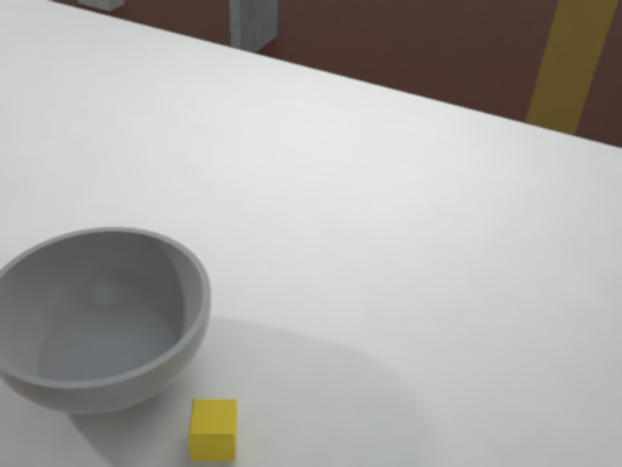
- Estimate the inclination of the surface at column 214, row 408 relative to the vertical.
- 90 degrees
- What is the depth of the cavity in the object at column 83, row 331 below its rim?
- 0.05 m
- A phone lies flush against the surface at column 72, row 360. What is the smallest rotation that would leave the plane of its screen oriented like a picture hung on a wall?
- 90 degrees
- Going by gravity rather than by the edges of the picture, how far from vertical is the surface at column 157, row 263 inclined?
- 17 degrees
